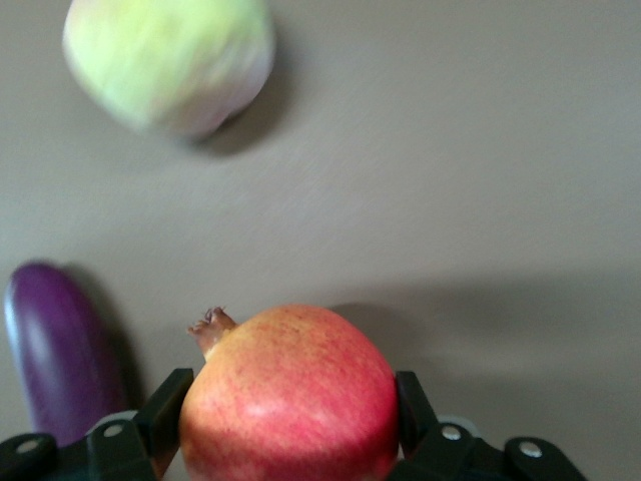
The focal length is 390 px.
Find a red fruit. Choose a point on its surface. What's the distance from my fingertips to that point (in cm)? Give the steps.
Where the fingertips would meet: pixel (297, 383), depth ≈ 16.4 cm
Red fruit: pixel (290, 401), depth ≈ 11.0 cm
Ahead = object depth − fingertip depth = 11.0 − 16.4 = -5.4 cm
Right of the fingertips ≈ 0.2 cm
Down from the fingertips ≈ -1.4 cm
Distance = √(ahead² + right² + down²) = √((-5.4)² + 0.2² + (-1.4)²) = 5.6 cm
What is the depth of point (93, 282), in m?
0.220
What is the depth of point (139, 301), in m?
0.216
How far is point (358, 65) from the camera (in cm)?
19.9
